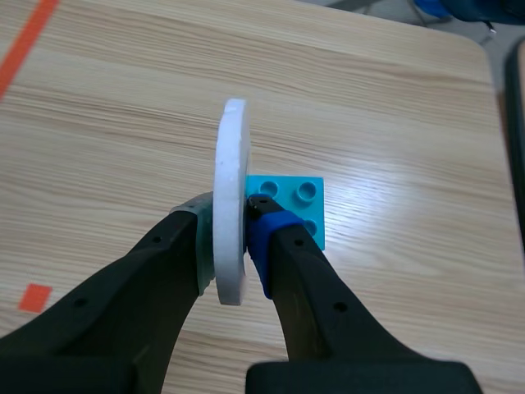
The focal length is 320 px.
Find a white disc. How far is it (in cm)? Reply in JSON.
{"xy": [232, 153], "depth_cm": 9.6}
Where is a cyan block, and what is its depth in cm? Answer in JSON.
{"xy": [299, 194], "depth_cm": 14.1}
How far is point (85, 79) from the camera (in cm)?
32.8
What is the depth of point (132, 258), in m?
0.078
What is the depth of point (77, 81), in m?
0.326
